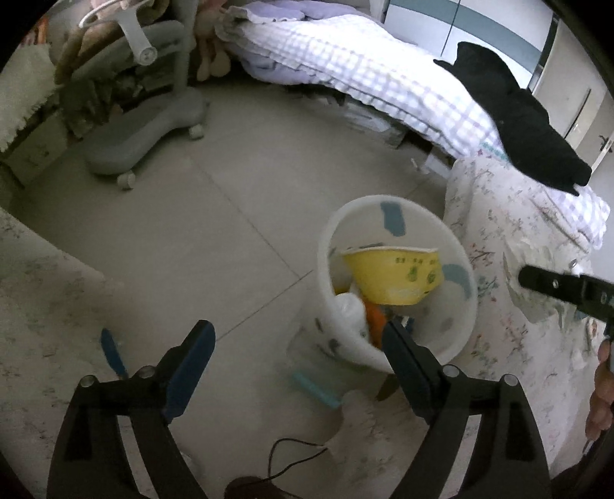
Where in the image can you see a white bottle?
(349, 311)

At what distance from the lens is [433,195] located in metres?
0.705

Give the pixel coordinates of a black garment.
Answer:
(514, 115)

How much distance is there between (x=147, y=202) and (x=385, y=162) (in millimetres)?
783

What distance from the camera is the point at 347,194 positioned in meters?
0.644

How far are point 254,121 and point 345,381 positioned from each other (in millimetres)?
887

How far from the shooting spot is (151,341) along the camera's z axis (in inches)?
15.72

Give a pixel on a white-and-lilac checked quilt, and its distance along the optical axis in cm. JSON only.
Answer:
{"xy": [368, 73], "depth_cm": 48.4}

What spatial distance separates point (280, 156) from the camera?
692 millimetres

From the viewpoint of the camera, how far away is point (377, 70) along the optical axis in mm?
464

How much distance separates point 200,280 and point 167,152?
0.522 meters

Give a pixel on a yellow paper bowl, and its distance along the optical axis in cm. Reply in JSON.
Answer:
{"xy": [395, 276], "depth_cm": 25.1}

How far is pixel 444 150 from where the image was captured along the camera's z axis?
49.1 centimetres

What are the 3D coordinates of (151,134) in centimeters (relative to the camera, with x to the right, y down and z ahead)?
(-49.8, -41.4, 58.8)

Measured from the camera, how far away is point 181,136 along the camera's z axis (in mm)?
716

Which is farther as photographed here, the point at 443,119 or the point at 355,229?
the point at 443,119

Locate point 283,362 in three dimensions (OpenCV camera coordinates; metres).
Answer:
(-0.033, 0.195, 0.414)

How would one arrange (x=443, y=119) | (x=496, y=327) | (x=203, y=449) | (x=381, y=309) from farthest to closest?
1. (x=443, y=119)
2. (x=203, y=449)
3. (x=381, y=309)
4. (x=496, y=327)

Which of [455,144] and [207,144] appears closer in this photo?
[455,144]

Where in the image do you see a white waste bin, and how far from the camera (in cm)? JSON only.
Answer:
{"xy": [388, 215], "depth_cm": 25.3}

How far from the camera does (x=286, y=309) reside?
0.468 meters

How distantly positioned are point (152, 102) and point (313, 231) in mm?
908
